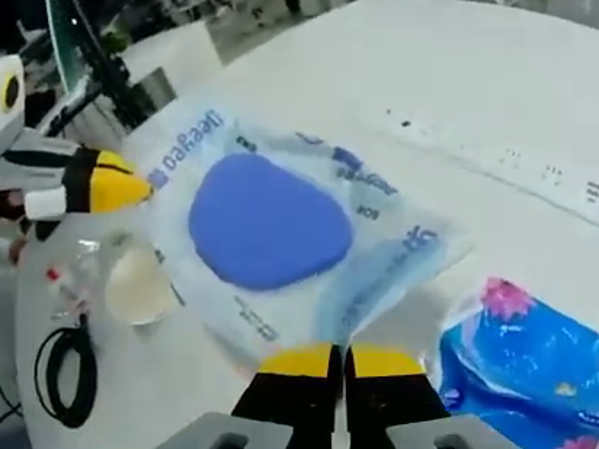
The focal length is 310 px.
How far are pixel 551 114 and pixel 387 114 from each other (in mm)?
189

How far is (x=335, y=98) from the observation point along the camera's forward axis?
366 mm

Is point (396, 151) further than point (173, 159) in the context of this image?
Yes

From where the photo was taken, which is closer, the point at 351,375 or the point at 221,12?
the point at 351,375

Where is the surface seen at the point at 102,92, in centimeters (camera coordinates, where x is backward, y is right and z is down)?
(-54.5, -45.7, -28.5)

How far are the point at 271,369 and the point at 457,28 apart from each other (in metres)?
0.599

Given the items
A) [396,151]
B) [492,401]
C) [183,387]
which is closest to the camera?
[492,401]

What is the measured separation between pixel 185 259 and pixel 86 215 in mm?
361

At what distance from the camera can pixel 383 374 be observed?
0.081m

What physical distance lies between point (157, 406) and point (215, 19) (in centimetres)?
504.7

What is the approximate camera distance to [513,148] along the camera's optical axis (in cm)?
22.2

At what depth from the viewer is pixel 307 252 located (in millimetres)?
154

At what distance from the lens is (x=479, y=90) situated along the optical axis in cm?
28.8

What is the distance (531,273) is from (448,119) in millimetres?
183

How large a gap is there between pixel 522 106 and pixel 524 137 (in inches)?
2.30

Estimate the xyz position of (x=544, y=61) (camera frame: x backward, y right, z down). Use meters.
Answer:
(-0.290, 0.348, -0.233)

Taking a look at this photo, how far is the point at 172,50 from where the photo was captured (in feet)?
5.277

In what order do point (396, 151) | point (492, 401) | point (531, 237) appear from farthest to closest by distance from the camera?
point (396, 151) > point (531, 237) > point (492, 401)

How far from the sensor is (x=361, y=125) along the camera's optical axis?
310 millimetres

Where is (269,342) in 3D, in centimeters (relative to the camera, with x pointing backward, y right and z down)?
(-13.8, -1.5, 5.6)

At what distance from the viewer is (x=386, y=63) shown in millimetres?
392

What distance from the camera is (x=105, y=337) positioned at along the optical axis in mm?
244

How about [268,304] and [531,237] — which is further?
[531,237]
